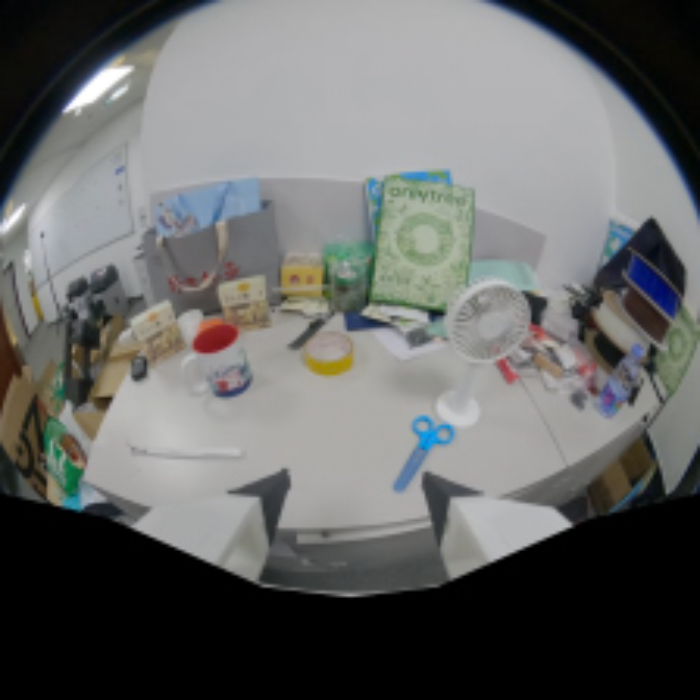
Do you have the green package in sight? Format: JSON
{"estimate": true}
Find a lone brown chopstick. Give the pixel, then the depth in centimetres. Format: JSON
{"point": null, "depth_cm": null}
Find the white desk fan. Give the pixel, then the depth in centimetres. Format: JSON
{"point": [476, 335], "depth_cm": 29.3}
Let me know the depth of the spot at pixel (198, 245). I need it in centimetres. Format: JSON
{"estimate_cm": 45.3}
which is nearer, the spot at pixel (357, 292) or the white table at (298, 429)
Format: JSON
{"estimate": "white table at (298, 429)"}
